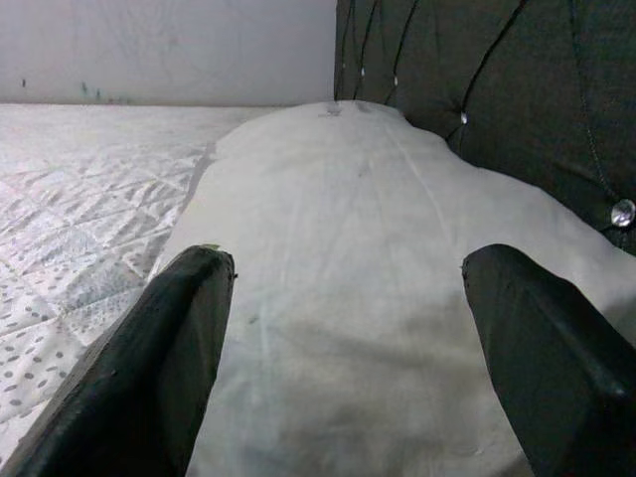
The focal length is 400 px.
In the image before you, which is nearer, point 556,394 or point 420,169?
point 556,394

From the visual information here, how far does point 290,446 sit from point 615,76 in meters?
0.306

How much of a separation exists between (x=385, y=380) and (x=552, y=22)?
12.26 inches

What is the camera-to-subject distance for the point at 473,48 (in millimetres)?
444

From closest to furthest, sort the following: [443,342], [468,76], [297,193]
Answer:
[443,342], [297,193], [468,76]

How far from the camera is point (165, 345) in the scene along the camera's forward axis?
0.206 feet

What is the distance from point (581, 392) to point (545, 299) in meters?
0.017

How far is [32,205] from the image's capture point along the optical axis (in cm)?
61.4

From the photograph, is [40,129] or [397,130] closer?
[397,130]

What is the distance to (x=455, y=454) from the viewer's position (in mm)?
196

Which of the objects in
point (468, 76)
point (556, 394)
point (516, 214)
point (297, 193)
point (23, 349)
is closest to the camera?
point (556, 394)

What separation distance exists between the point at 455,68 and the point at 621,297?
1.203 feet

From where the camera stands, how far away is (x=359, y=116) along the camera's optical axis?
43.8 cm

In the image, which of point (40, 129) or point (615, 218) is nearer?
point (615, 218)

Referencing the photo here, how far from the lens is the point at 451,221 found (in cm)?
24.4

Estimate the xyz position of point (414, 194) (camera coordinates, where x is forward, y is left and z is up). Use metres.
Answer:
(0.272, -0.064, 0.027)

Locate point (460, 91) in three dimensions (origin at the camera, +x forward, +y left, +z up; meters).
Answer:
(0.474, -0.166, 0.168)

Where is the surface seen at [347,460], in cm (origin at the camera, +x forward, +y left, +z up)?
(20.7, -1.4, -11.6)

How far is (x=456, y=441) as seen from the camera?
19.5 centimetres

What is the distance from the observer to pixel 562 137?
1.031ft

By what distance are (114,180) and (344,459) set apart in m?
0.669

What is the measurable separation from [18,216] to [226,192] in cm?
43.0

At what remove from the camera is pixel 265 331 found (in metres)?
0.216
